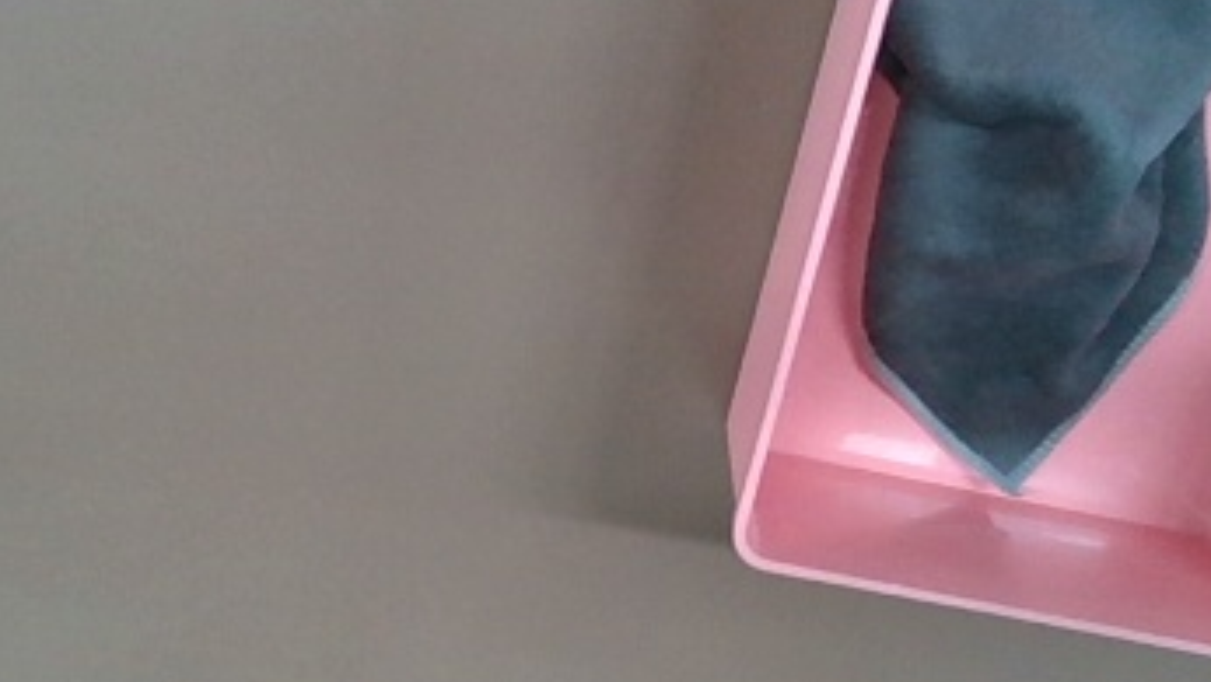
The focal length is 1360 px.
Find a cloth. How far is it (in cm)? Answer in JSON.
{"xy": [1076, 1], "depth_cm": 49.7}
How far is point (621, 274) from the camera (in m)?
0.56
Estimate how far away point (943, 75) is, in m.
0.50
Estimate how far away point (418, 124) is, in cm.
54.5
